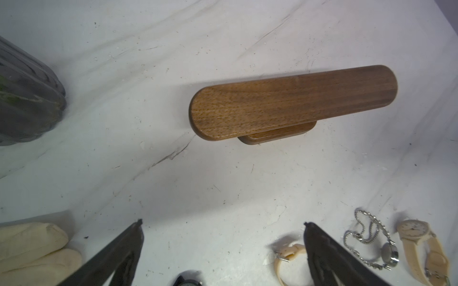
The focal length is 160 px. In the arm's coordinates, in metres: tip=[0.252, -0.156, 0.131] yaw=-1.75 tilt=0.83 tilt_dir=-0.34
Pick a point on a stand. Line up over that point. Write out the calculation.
Stand: at (292, 101)
Where the gripper would land: (210, 217)
Error right in the picture: about 0.075 m
Error up in the picture: about 0.107 m
Picture right, in the arm's axes = (cos(yaw), sin(yaw)) = (cos(-1.75), sin(-1.75)) = (-0.178, -0.984)
Picture up, in the arm's axes = (-sin(yaw), cos(yaw)) = (0.984, -0.178)
Move = error right * picture right + error up * picture up = 0.075 * (-0.178, -0.984) + 0.107 * (0.984, -0.178) = (0.092, -0.093) m
Target = tip + move = (0.252, -0.156) + (0.092, -0.093) = (0.344, -0.249) m
Length of the move = sqrt(0.092^2 + (-0.093)^2) = 0.131 m
Lined up to begin with (within 0.02 m)? 0.131 >= 0.02, so no
